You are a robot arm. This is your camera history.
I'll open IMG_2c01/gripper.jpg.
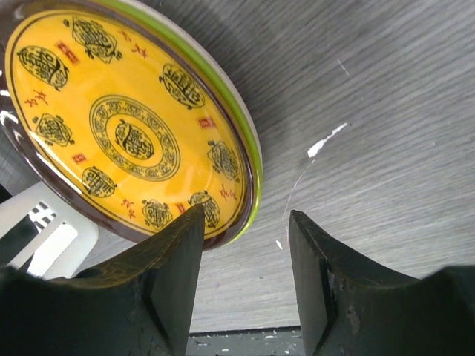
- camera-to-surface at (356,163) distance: 15.4 cm
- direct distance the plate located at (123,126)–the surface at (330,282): 12.9 cm
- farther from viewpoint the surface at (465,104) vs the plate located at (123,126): the plate located at (123,126)
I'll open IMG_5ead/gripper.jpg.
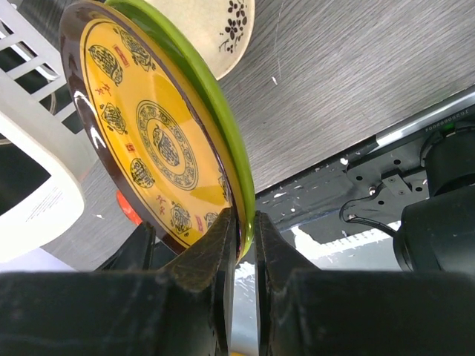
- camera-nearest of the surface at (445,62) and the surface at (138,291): the surface at (138,291)
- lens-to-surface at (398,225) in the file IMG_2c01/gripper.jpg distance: 16.9 cm
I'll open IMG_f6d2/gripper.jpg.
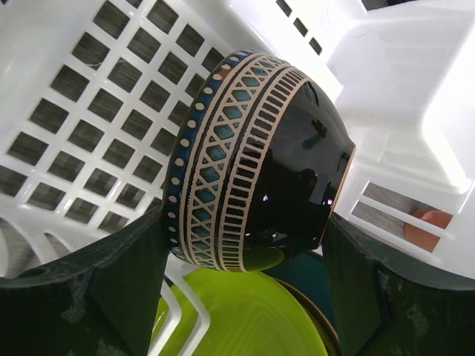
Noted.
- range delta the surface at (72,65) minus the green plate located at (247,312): -4.5 cm
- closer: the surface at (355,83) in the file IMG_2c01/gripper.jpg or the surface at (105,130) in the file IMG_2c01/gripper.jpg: the surface at (355,83) in the file IMG_2c01/gripper.jpg
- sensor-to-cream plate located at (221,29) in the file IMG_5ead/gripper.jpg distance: 26.6 cm
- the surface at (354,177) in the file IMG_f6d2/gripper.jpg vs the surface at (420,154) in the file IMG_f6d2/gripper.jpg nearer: the surface at (420,154) in the file IMG_f6d2/gripper.jpg
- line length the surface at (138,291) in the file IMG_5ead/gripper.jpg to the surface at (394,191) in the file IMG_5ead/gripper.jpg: 32.9 cm
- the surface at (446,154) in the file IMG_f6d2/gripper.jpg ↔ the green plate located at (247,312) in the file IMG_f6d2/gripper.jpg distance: 16.9 cm
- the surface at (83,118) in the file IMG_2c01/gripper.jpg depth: 16.6 cm
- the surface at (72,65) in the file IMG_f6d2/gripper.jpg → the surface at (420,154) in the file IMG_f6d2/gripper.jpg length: 21.4 cm
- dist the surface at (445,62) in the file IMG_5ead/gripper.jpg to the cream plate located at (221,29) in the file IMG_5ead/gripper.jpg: 17.6 cm
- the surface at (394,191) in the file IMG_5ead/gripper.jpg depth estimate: 31.6 cm
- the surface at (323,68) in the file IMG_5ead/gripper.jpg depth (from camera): 26.4 cm
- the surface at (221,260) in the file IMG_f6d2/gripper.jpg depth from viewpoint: 12.9 cm
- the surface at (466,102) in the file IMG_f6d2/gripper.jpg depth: 23.5 cm
